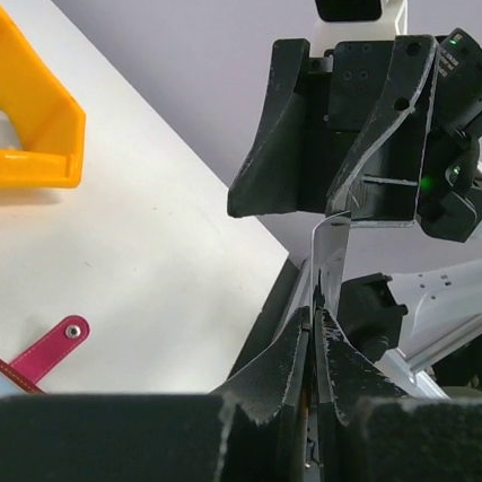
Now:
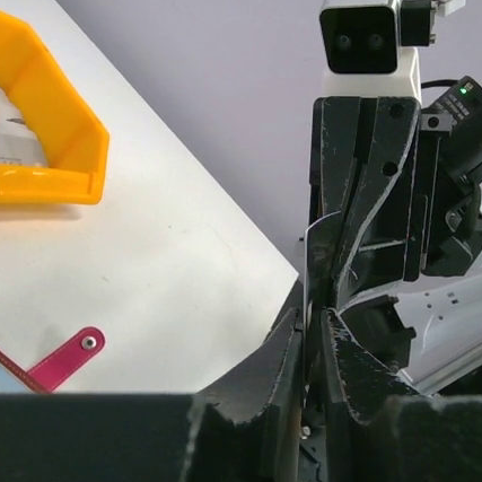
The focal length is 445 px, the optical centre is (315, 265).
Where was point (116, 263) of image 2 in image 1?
[99, 248]
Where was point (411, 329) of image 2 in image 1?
[403, 306]
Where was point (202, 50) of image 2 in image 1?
[182, 23]
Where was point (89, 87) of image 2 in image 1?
[64, 64]
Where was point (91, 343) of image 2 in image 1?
[76, 332]
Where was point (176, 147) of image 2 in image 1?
[159, 126]
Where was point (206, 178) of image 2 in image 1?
[190, 158]
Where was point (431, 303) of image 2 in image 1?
[424, 283]
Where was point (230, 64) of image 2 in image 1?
[212, 38]
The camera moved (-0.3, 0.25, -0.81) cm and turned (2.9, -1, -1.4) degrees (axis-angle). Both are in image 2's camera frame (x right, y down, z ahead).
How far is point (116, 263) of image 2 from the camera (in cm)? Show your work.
Match in image 1: (99, 248)
Lens distortion: small
With the camera's turn undone = (99, 248) rotated by (-2.9, 1, 1.4) degrees = (109, 265)
Parallax in x = 109 - 116 = -7 px, too small to triangulate
Depth by eye ≈ 43.2 cm
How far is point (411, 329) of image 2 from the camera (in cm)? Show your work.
Match in image 1: (403, 306)
Lens distortion: small
With the camera's turn undone = (403, 306) rotated by (-2.9, 1, 1.4) degrees = (410, 331)
Parallax in y = 331 - 329 = 2 px, too small to triangulate
Depth by eye ≈ 48.4 cm
